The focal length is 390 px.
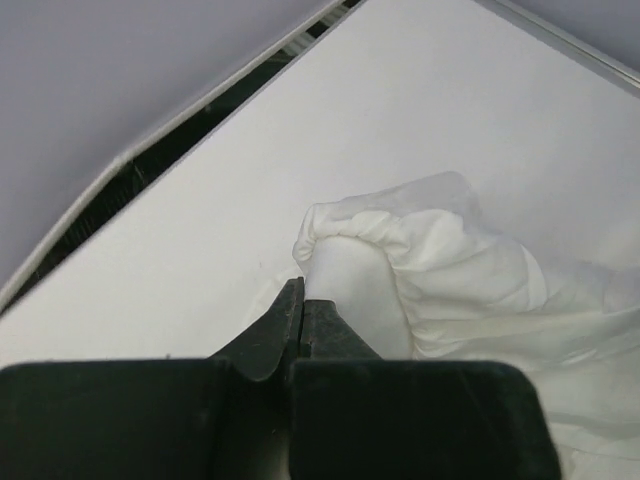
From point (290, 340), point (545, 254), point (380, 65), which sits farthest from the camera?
point (380, 65)

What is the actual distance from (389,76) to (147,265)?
397 millimetres

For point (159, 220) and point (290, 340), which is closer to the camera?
point (290, 340)

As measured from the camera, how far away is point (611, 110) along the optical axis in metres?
0.45

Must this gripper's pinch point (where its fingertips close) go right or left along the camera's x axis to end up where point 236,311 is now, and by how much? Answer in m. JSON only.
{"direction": "left", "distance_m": 0.094}

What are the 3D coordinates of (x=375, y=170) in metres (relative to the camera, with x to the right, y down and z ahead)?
(0.064, -0.091, 0.477)

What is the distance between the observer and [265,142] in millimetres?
516

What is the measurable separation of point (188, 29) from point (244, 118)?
0.404 feet

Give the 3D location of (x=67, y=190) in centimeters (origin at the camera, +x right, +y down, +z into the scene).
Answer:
(-35.4, -7.6, 53.7)

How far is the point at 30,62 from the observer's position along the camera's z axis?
0.39 m

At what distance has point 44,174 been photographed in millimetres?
496

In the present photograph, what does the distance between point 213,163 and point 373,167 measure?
0.21 metres

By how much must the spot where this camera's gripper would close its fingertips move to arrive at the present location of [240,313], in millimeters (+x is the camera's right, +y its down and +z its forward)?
(-89, 62, 301)

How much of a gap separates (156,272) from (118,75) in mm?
241

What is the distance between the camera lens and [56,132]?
0.47m

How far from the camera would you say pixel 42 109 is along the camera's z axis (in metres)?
0.43

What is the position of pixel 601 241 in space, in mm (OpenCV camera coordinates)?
(294, -4, 409)

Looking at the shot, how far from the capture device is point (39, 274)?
528 mm

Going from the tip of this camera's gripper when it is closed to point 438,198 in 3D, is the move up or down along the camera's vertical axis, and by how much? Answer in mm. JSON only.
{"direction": "up", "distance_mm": 70}

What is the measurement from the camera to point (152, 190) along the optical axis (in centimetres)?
52.2

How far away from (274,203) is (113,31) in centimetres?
25.4

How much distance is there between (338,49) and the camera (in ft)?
1.79

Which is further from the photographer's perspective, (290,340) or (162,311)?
(162,311)

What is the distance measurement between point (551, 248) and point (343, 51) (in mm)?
371

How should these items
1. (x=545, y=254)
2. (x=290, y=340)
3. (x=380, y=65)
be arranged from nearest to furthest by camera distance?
(x=290, y=340)
(x=545, y=254)
(x=380, y=65)

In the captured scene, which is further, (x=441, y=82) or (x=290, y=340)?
(x=441, y=82)

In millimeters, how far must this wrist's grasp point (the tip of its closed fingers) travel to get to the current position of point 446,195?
337
